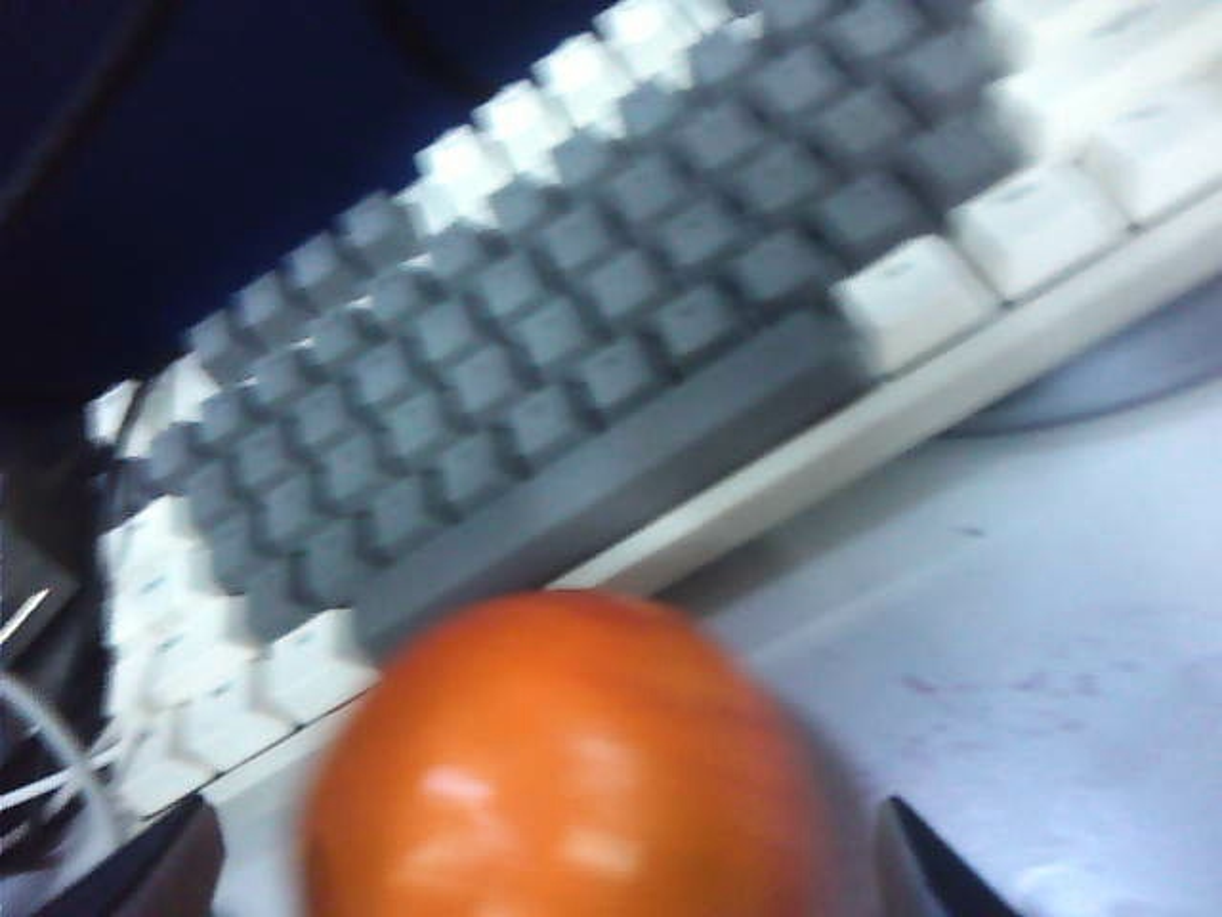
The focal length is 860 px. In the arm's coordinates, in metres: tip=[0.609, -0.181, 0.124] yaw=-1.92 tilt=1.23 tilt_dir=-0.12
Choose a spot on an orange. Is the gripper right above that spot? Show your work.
Orange: at (573, 765)
Going straight down, the gripper lands at: (597, 833)
Offset right in the image ≈ -0.003 m
Offset up in the image ≈ 0.008 m
Image right, in the arm's axes = (cos(yaw), sin(yaw)) = (cos(-1.92), sin(-1.92)) = (-0.342, -0.940)
Image up, in the arm's axes = (-sin(yaw), cos(yaw)) = (0.940, -0.342)
Move = offset right * image right + offset up * image up = -0.003 * (-0.342, -0.940) + 0.008 * (0.940, -0.342) = (0.009, 0.000) m
Goal = tip + move = (0.609, -0.181) + (0.009, 0.000) = (0.618, -0.181) m
Length of the move = sqrt(0.009^2 + 0.000^2) = 0.009 m
Lined up (within 0.02 m)? 0.009 < 0.02, so yes
